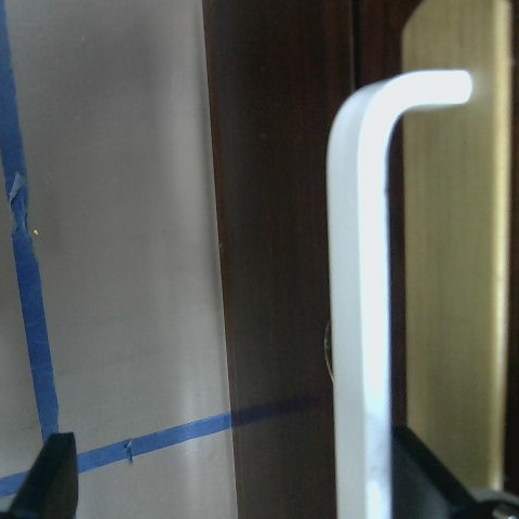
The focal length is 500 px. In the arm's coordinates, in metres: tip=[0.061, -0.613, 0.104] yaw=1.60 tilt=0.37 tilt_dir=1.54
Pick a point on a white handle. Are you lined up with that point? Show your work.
White handle: at (364, 121)
Going straight down, the gripper lands at: (133, 344)
Offset right in the picture ≈ 0.023 m
Offset up in the picture ≈ 0.096 m
Picture right, in the arm's axes = (cos(yaw), sin(yaw)) = (cos(1.60), sin(1.60)) = (-0.029, 1.000)
Picture up, in the arm's axes = (-sin(yaw), cos(yaw)) = (-1.000, -0.029)
Move = offset right × picture right + offset up × picture up = 0.023 × (-0.029, 1.000) + 0.096 × (-1.000, -0.029) = (-0.097, 0.020) m
Goal = tip + move = (0.061, -0.613) + (-0.097, 0.020) = (-0.036, -0.593) m
Distance to move = √((-0.097)² + 0.020²) = 0.099 m
Lined up (within 0.02 m)? 0.099 ≥ 0.02, so no
